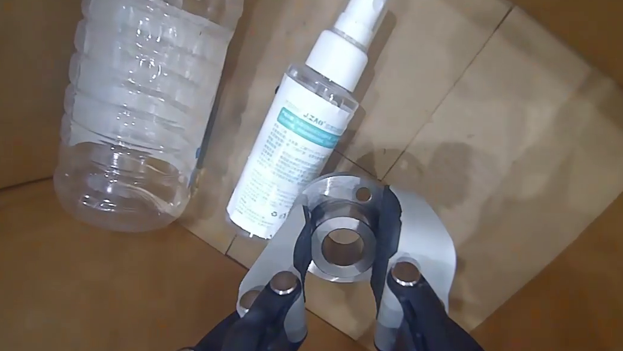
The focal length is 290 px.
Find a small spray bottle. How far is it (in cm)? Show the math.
Location: (314, 107)
Endpoints: (278, 89), (346, 126)
Span in the image = √((346 − 278)² + (126 − 89)²) = 77 px
Real span ≈ 3.6 cm
Depth = focal length × real span ÷ span in the image = 290 × 3.6 ÷ 77 = 13.6 cm
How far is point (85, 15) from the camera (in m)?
0.121
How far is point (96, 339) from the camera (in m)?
0.128
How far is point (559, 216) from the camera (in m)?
0.159
